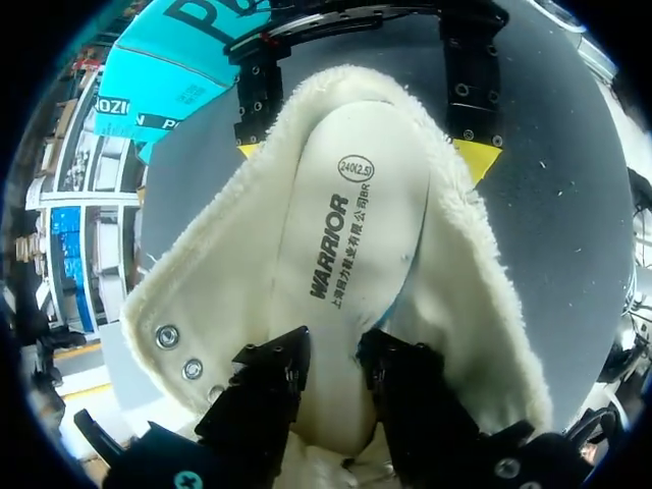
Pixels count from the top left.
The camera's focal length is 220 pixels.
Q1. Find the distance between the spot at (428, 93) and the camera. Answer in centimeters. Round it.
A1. 9 cm

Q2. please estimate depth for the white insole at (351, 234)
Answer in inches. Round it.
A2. 4 in

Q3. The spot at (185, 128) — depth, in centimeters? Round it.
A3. 20 cm

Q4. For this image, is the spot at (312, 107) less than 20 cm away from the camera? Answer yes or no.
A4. Yes

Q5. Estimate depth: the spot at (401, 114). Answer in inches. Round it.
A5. 3 in

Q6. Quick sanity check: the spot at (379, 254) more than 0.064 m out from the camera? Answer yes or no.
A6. Yes

